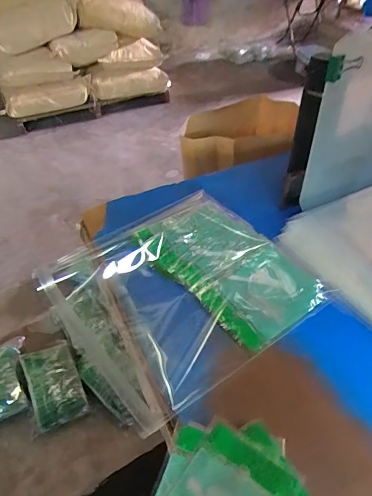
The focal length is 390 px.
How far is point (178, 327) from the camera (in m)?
0.527
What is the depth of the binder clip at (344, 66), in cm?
54.3
